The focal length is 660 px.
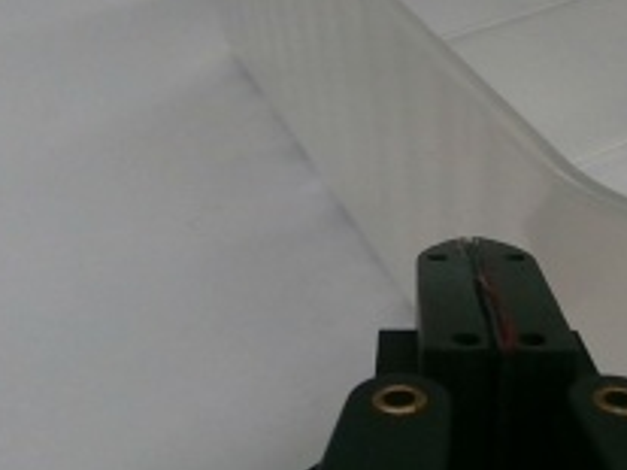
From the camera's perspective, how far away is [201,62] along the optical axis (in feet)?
0.875

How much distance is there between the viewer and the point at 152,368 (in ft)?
0.573

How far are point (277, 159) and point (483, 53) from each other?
0.273 feet

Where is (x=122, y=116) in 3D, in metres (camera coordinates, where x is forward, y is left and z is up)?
(0.246, 0.066, 0.042)

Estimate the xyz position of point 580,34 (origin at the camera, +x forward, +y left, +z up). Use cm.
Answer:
(17.3, -7.3, 5.5)

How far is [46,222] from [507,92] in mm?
143

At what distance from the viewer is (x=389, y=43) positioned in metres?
0.119

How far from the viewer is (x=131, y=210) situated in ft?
0.701

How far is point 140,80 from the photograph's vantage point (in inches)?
10.27

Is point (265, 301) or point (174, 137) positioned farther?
point (174, 137)

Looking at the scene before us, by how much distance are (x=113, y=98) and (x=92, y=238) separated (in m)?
0.069

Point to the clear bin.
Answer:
[613,92]

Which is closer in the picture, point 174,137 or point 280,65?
point 280,65

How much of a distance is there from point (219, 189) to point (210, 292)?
0.041 meters

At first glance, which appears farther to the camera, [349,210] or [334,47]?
[349,210]

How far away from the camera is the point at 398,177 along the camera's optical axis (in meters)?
0.153

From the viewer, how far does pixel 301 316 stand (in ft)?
0.593

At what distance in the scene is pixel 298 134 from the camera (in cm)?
22.0
